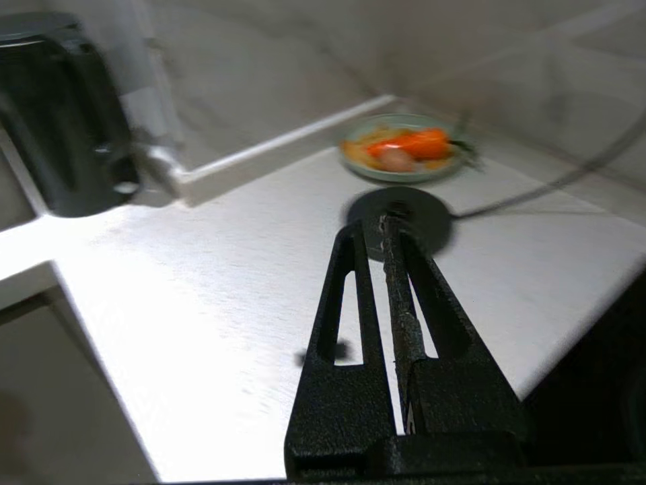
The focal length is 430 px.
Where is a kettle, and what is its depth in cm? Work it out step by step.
Position in the image: (50, 111)
Edges: (6, 134), (112, 79)
Span in pixels = √((112 - 6)² + (134 - 79)²) = 119 px
True span ≈ 14.4 cm
Depth = focal length · true span / span in pixels = 430 · 14.4 / 119 = 52.0 cm
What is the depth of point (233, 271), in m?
0.504
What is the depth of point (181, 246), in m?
0.540
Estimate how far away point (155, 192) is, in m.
0.630
